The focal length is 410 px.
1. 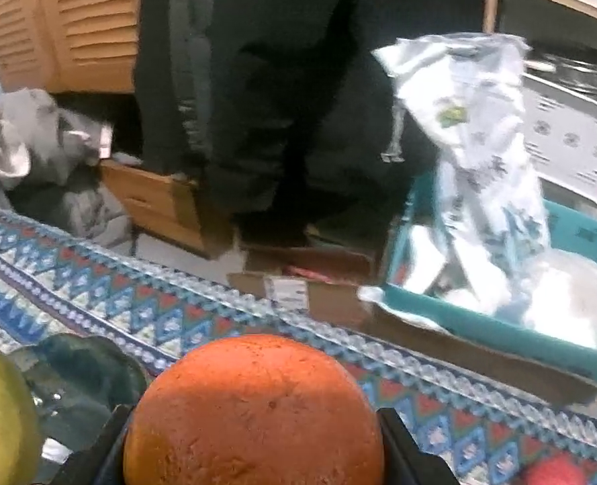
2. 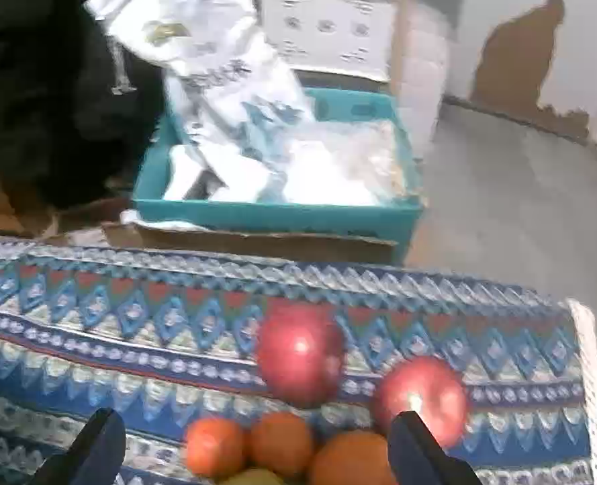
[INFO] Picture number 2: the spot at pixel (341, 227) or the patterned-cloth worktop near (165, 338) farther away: the spot at pixel (341, 227)
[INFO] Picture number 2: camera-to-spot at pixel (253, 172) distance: 0.528 m
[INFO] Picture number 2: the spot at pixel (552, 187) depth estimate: 1.169 m
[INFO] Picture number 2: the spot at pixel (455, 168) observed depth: 1.161 m
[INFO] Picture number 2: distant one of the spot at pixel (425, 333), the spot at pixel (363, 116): the spot at pixel (363, 116)
